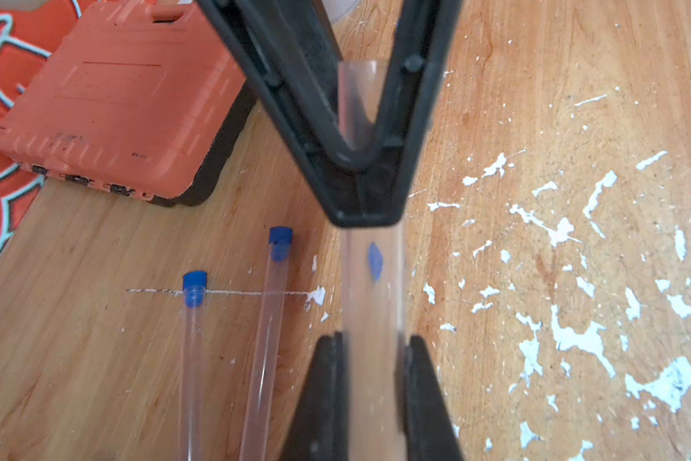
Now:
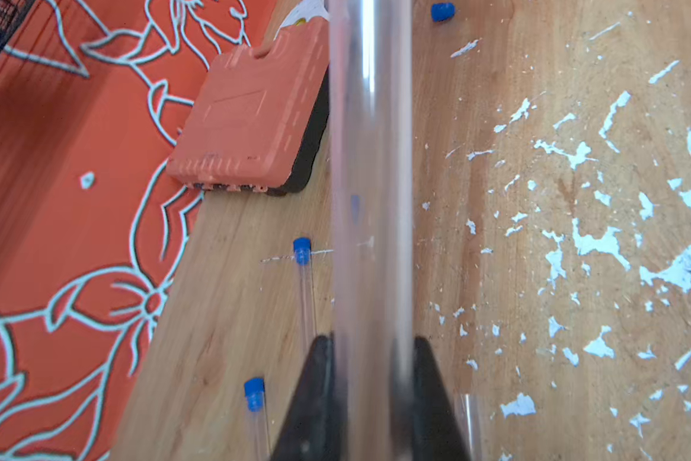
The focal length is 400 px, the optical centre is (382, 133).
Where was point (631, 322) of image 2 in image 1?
[615, 440]
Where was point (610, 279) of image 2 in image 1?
[592, 384]
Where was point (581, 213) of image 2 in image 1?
[562, 301]
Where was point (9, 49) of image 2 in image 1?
out of view
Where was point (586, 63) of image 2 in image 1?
[570, 130]
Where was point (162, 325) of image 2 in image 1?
out of view
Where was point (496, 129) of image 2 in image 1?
[466, 181]
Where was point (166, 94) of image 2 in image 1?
[6, 34]
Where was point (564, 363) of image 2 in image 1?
out of view
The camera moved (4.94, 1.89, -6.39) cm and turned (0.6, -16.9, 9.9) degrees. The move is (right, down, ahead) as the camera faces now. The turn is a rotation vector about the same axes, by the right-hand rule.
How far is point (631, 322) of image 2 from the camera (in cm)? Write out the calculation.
Match in image 1: (615, 440)
Lens distortion: small, but non-square pixels can throw off triangulation
Estimated depth ≈ 20.3 cm
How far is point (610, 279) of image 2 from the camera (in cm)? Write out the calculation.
Match in image 1: (592, 384)
Lens distortion: small, but non-square pixels can throw off triangulation
Estimated depth ≈ 21.7 cm
